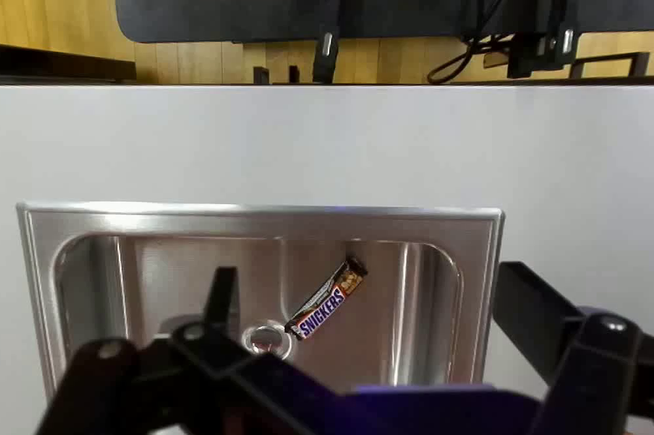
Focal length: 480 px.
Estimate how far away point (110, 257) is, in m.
0.576
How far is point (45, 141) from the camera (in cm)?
46.6
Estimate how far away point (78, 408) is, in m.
0.090
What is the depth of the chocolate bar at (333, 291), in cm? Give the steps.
Real span ≈ 12.4 cm
Endpoints: (293, 334), (360, 263)
Span in pixels = sqrt((360 - 293)^2 + (334 - 263)^2) = 98 px
Distance = focal length * real span / span in pixels = 480 * 12.4 / 98 = 60.7 cm
